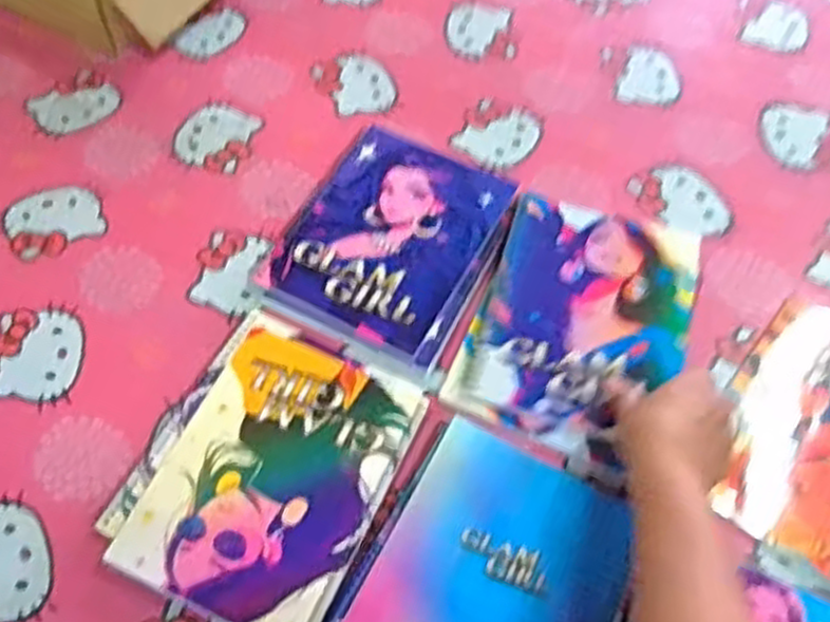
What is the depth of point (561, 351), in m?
0.608
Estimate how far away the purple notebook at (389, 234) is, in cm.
66.4
